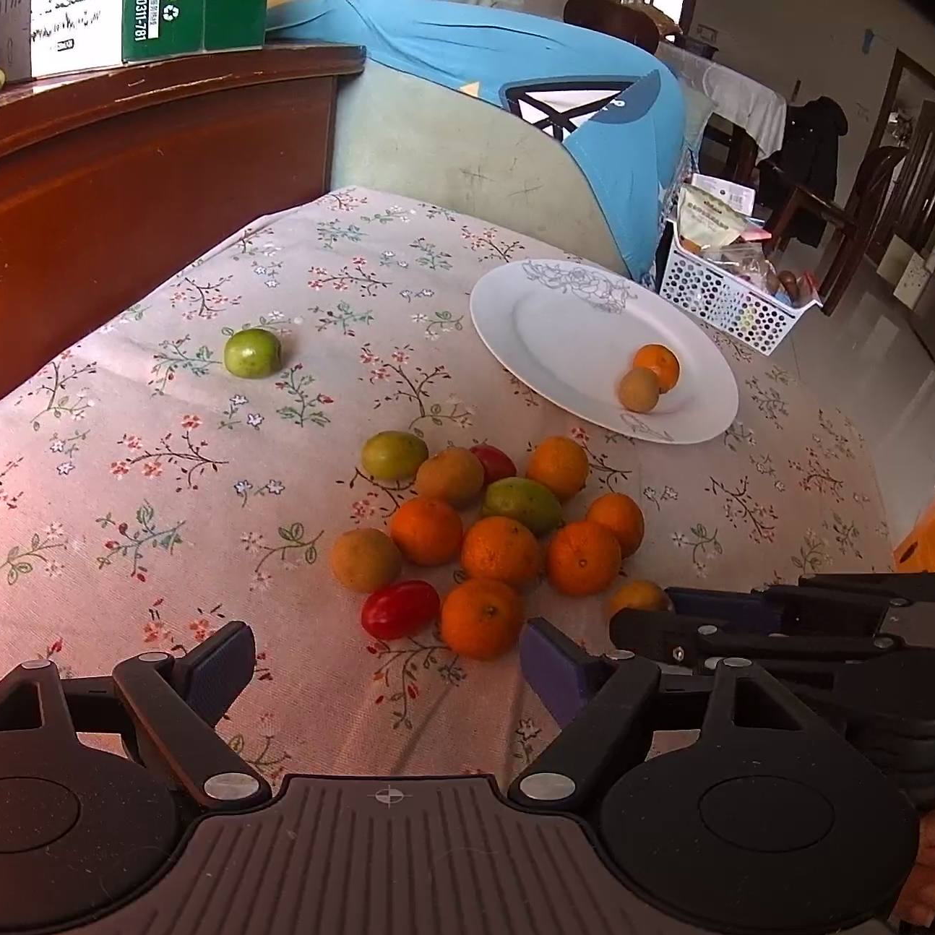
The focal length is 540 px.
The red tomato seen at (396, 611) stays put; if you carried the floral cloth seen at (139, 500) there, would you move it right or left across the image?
right
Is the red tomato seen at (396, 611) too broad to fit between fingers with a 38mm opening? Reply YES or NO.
NO
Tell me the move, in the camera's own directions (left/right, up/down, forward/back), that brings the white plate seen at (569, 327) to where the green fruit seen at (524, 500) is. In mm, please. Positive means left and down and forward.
69, 123, -128
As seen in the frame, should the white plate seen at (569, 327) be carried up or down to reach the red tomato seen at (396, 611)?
down
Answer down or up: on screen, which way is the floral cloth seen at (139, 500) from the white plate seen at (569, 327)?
down
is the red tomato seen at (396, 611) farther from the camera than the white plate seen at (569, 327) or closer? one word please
closer
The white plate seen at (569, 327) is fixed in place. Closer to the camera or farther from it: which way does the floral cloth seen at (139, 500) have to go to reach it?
farther
